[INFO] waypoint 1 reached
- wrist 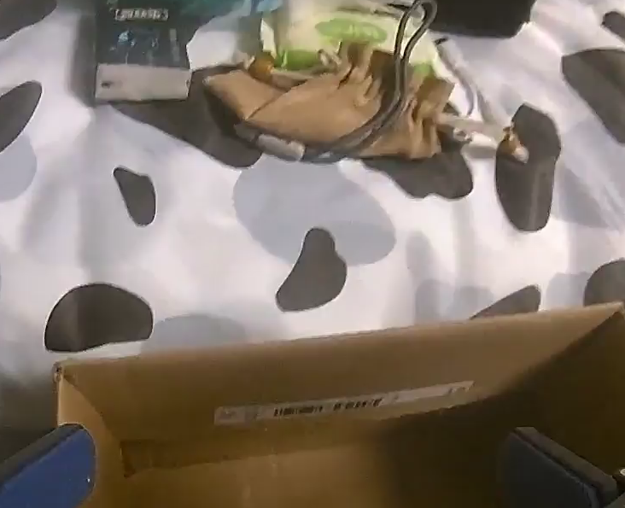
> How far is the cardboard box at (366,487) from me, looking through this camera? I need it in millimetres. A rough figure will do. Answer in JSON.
{"estimate_mm": 372}
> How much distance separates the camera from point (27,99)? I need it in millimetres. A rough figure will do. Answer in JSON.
{"estimate_mm": 304}
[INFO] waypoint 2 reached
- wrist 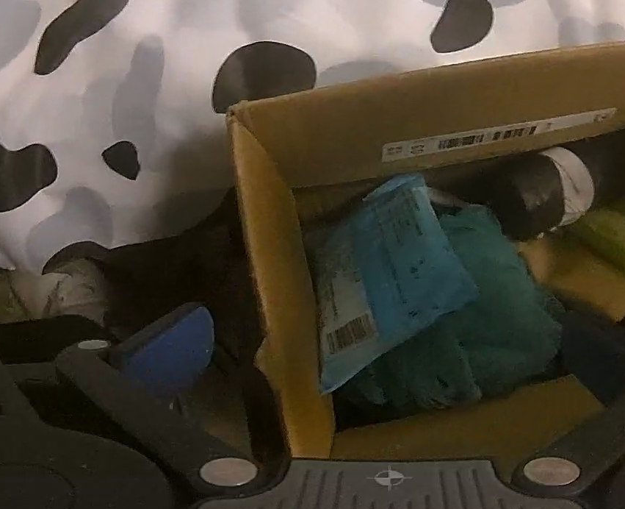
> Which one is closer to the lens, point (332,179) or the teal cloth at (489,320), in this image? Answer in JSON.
{"estimate": "teal cloth at (489,320)"}
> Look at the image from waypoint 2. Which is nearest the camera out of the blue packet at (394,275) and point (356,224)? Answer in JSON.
{"estimate": "blue packet at (394,275)"}
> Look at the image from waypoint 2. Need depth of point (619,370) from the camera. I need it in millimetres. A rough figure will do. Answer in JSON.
{"estimate_mm": 95}
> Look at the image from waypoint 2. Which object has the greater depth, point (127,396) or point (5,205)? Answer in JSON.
{"estimate": "point (5,205)"}
